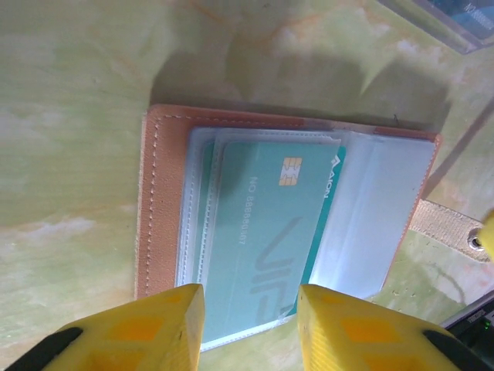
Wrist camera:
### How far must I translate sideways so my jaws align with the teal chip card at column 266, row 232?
In the left-right direction, the teal chip card at column 266, row 232 is displaced from the claw by 0.6 centimeters right.

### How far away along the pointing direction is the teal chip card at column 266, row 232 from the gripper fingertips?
The along-axis distance from the fingertips to the teal chip card at column 266, row 232 works out to 2.6 centimeters.

